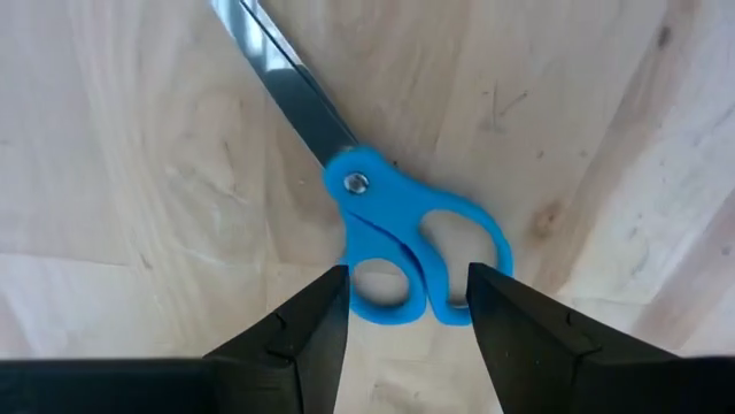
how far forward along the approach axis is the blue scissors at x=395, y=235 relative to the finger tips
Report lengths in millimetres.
About 5 millimetres along the axis.
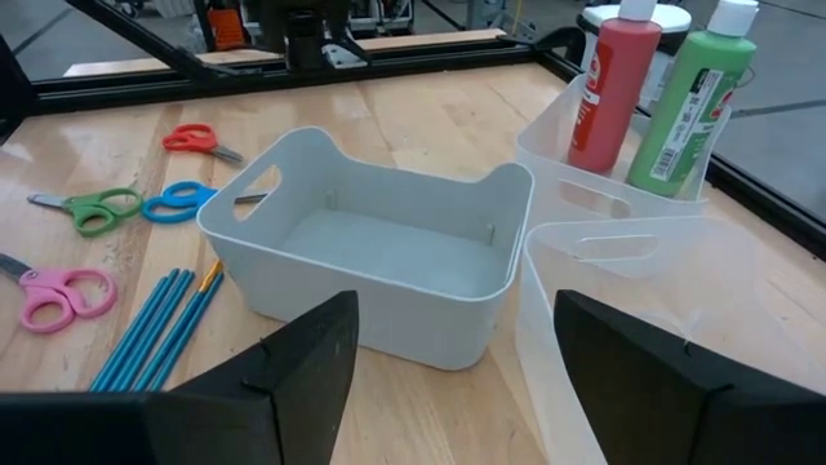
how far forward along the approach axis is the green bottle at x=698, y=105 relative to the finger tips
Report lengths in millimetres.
About 259 millimetres along the axis.
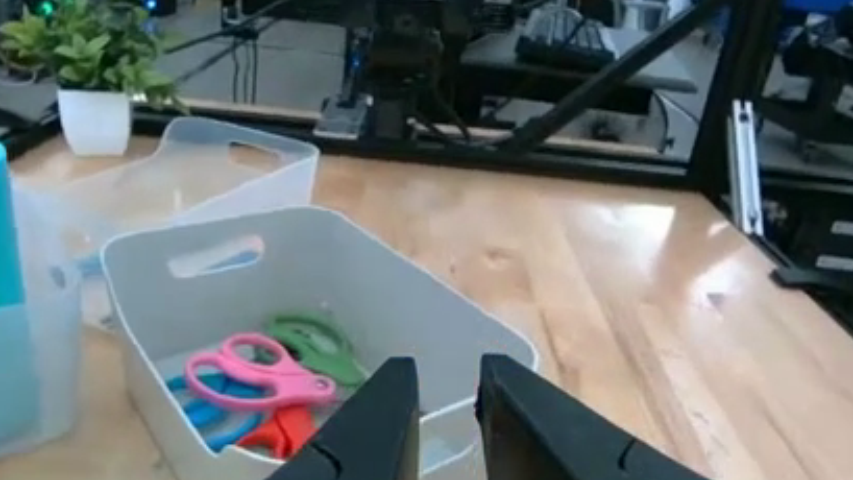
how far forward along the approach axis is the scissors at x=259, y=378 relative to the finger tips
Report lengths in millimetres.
About 212 millimetres along the axis.
